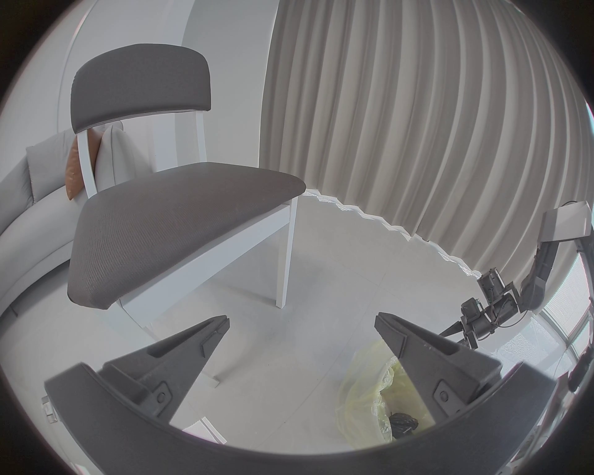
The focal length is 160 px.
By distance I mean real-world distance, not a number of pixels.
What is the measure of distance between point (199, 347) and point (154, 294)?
0.114 metres

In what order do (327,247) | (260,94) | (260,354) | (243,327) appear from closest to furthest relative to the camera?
(260,354), (243,327), (327,247), (260,94)

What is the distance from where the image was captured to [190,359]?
5.5 cm

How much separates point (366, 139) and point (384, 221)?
689mm

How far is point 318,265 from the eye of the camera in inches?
29.98

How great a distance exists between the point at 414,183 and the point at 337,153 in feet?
2.264

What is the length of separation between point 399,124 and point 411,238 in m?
0.874

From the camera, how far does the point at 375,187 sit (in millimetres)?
1164

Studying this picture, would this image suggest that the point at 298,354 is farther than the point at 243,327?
No

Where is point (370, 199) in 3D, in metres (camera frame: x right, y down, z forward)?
(0.606, -0.317, 1.229)

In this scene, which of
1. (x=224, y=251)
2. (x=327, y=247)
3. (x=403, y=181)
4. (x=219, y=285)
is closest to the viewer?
(x=224, y=251)

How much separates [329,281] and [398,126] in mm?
1190

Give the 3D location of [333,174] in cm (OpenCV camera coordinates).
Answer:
(33.5, -59.0, 139.8)

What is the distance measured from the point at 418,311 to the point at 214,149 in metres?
2.059

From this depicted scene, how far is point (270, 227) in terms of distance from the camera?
0.293 meters

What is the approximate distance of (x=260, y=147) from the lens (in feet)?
5.947

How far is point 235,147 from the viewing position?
5.194 ft

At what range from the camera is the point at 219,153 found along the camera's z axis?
1477 millimetres

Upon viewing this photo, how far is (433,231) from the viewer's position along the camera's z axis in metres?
1.011

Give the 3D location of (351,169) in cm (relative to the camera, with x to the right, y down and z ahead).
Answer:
(45.4, -58.0, 123.4)

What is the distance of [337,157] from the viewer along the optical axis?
1313 mm

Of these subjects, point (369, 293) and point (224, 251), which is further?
point (369, 293)

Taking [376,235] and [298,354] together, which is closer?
[298,354]
